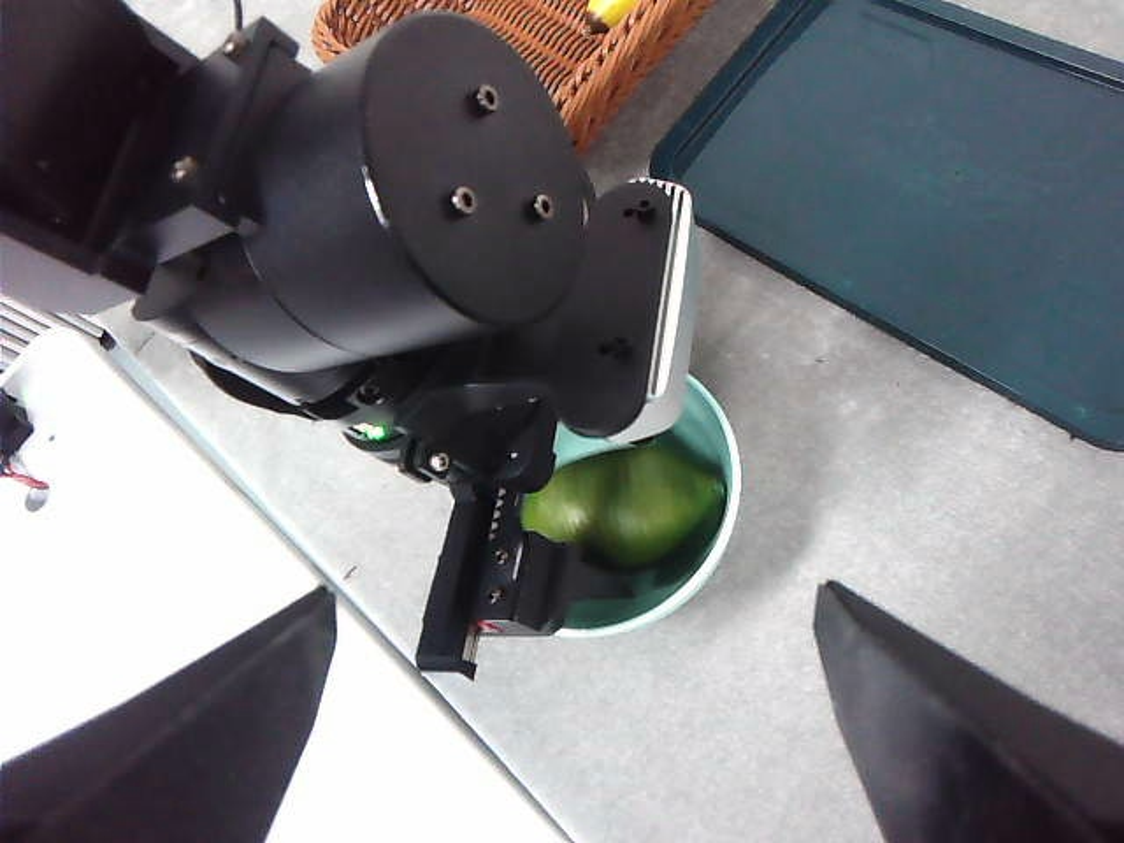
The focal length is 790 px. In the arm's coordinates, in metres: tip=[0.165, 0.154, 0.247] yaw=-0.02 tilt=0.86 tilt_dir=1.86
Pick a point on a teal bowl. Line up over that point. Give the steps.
Teal bowl: pixel (705, 434)
Spot straight below the gripper: (763, 719)
Gap right in the image ≈ -0.007 m
Gap up in the image ≈ 0.105 m
Image right, in the arm's axes = (cos(yaw), sin(yaw)) = (cos(-0.02), sin(-0.02)) = (1.000, -0.020)
Image up, in the arm's axes = (-sin(yaw), cos(yaw)) = (0.020, 1.000)
Move = gap right × image right + gap up × image up = -0.007 × (1.000, -0.020) + 0.105 × (0.020, 1.000) = (-0.005, 0.105) m
Goal = tip + move = (0.165, 0.154) + (-0.005, 0.105) = (0.160, 0.259) m
Distance to move = √((-0.005)² + 0.105²) = 0.105 m
Already lined up (within 0.02 m)? 0.105 ≥ 0.02, so no
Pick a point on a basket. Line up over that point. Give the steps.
Basket: pixel (590, 71)
Spot straight below the gripper: (763, 719)
Gap right in the image ≈ -0.044 m
Gap up in the image ≈ 0.284 m
Image right, in the arm's axes = (cos(yaw), sin(yaw)) = (cos(-0.02), sin(-0.02)) = (1.000, -0.020)
Image up, in the arm's axes = (-sin(yaw), cos(yaw)) = (0.020, 1.000)
Move = gap right × image right + gap up × image up = -0.044 × (1.000, -0.020) + 0.284 × (0.020, 1.000) = (-0.038, 0.285) m
Goal = tip + move = (0.165, 0.154) + (-0.038, 0.285) = (0.127, 0.439) m
Distance to move = √((-0.038)² + 0.285²) = 0.288 m
Already lined up (within 0.02 m)? 0.288 ≥ 0.02, so no
